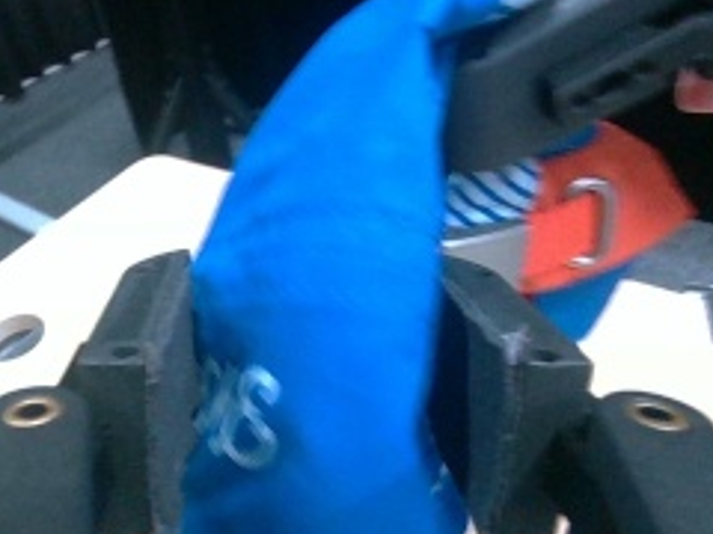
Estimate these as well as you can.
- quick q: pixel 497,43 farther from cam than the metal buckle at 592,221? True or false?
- False.
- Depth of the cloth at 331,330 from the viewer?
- 3.8 in.
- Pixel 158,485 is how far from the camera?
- 2.9 in.
